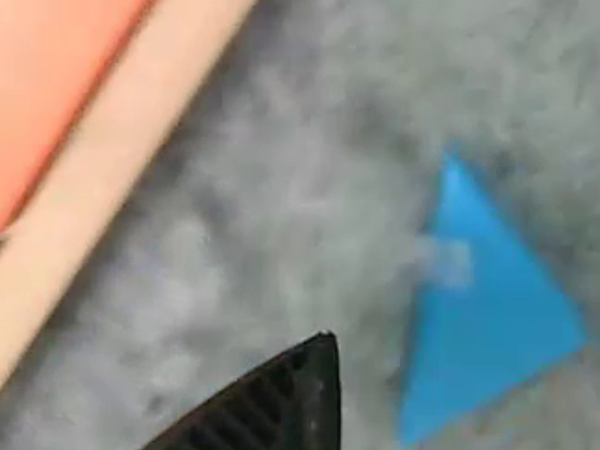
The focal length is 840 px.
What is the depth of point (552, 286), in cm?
12.2
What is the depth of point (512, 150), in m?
0.120
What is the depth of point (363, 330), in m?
0.131
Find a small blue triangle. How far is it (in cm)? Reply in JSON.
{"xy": [482, 306], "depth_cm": 12.4}
